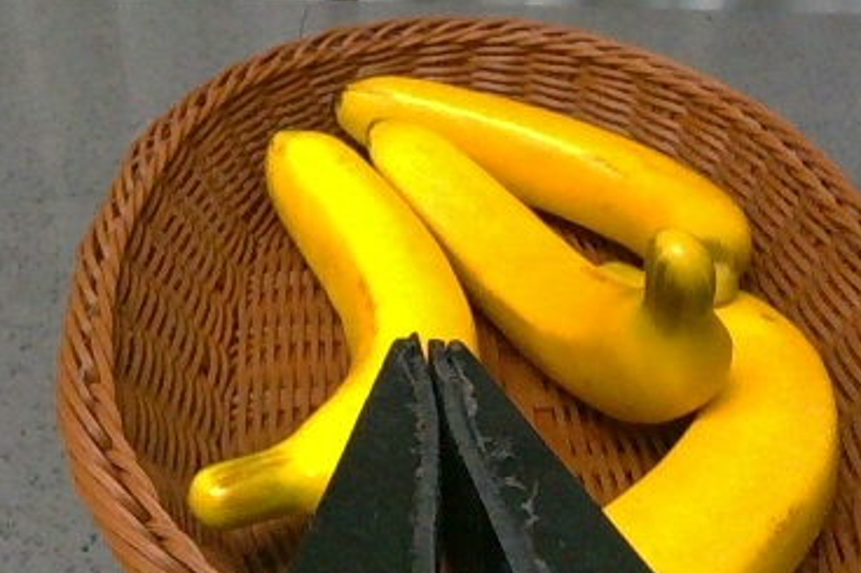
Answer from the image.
Operator: Give the straight-line distance between the bright yellow banana at (x=726, y=515) and the tool tip.
(A) 575 millimetres
(B) 317 millimetres
(C) 175 millimetres
(D) 1043 millimetres
Robot: (C) 175 millimetres
Operator: Gripper needs to go left or right to reach the wicker basket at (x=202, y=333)?
(A) right
(B) left
Robot: (B) left
Operator: Still short of the wicker basket after the jaws advance 380 millimetres straight ahead?
(A) Yes
(B) No
Robot: (B) No
